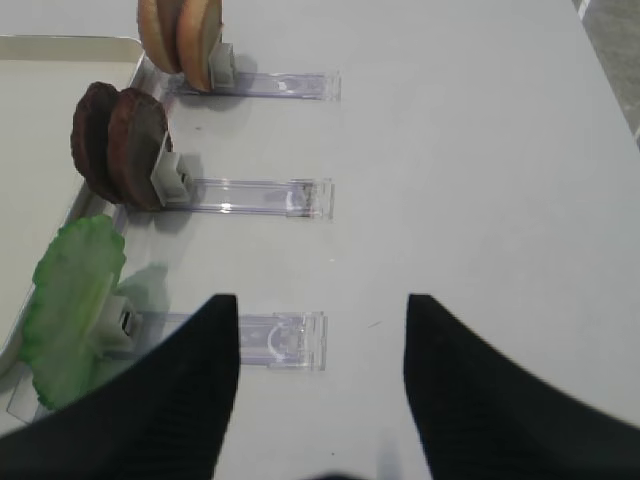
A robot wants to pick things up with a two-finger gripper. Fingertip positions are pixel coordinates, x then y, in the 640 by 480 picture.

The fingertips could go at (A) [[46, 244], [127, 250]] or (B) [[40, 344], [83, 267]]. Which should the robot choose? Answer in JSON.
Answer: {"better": "A", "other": "too_narrow"}

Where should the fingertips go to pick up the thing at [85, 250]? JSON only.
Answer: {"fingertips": [[17, 299], [122, 273]]}

